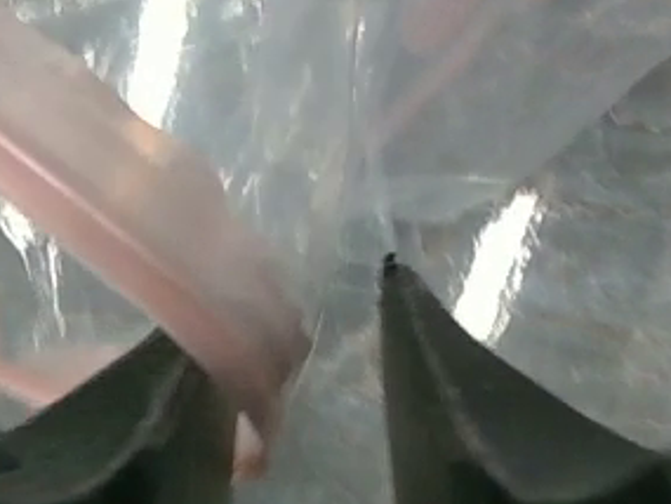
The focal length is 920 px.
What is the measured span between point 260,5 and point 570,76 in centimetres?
11.4

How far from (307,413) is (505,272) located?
4.07 inches

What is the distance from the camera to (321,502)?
1.309 feet

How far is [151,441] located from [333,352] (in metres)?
0.294

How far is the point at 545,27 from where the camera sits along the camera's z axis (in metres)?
0.313

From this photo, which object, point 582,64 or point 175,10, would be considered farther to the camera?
point 175,10

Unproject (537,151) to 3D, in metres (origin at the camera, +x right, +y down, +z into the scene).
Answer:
(0.072, -0.036, 0.328)

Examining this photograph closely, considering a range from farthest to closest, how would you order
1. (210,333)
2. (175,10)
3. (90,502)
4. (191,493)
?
(175,10) > (210,333) > (191,493) > (90,502)

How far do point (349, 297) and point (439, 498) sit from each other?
0.940 feet

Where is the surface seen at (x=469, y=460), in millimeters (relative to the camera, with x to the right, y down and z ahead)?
(11, 17, 77)

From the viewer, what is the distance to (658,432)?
352 mm

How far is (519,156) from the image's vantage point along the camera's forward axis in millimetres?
330

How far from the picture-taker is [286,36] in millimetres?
331

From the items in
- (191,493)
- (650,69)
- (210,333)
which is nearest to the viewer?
(191,493)

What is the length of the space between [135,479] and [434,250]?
283mm

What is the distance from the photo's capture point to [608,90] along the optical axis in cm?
31.5

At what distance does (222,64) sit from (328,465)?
171 millimetres

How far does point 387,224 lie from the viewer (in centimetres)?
35.0

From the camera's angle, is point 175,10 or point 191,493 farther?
point 175,10

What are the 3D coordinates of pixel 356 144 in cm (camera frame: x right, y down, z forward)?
(0.8, -4.0, 33.8)

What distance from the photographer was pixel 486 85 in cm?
32.4

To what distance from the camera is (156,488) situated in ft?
0.244
